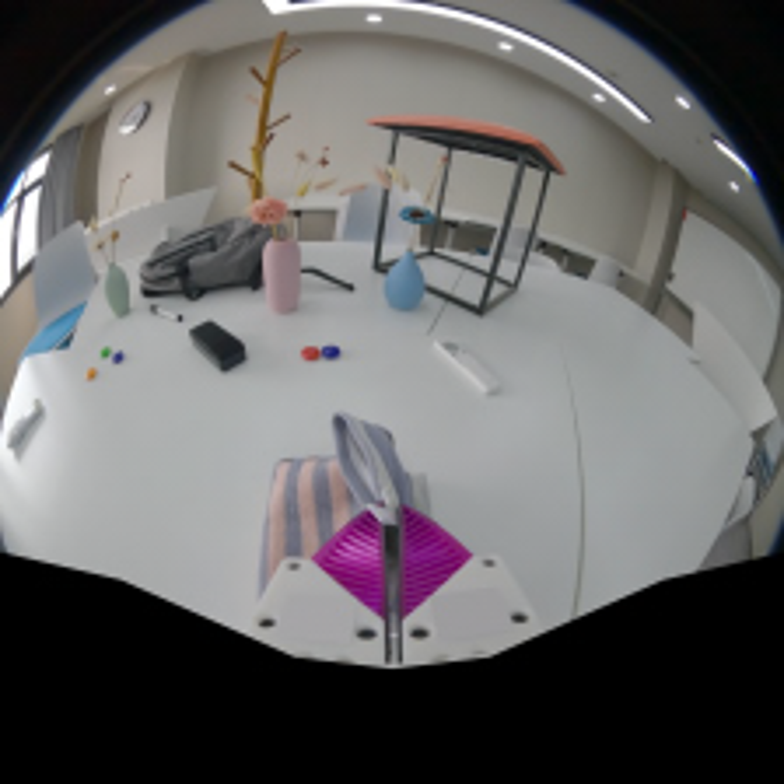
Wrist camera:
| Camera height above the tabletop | 29 cm |
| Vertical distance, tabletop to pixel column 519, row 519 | 0 cm |
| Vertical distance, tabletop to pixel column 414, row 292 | 5 cm |
